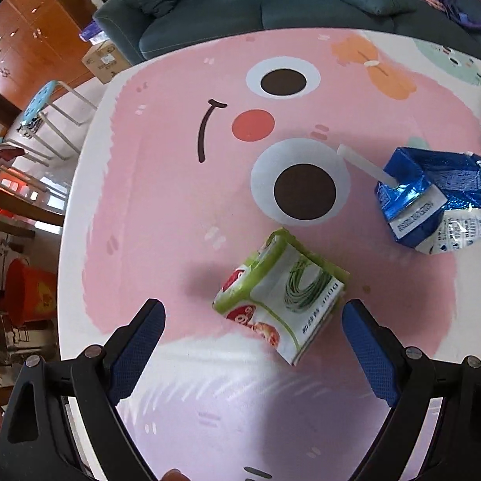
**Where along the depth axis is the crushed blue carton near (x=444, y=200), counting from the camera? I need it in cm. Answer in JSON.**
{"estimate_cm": 10.0}

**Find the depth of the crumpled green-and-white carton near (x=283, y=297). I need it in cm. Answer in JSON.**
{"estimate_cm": 12.2}

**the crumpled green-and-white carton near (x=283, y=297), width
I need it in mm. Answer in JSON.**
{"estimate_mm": 55}

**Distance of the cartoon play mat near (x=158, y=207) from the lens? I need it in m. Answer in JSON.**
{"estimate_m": 0.171}

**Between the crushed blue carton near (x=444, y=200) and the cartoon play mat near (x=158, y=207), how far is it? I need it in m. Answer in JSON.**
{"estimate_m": 0.189}

